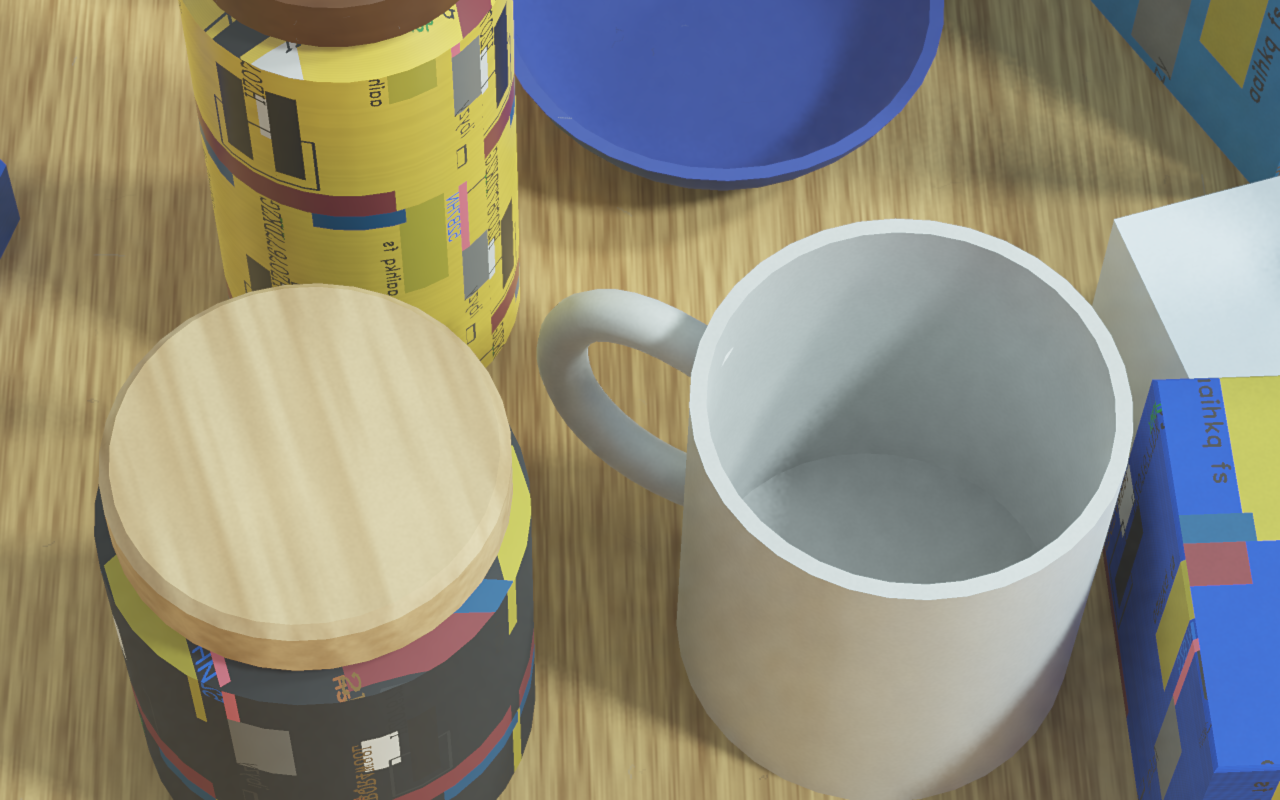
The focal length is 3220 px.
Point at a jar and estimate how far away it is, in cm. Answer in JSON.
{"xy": [320, 554], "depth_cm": 53.9}
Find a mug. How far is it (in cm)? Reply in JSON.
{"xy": [878, 470], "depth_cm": 66.1}
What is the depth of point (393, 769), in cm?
57.5
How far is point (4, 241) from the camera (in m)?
0.688
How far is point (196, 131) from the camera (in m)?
0.707
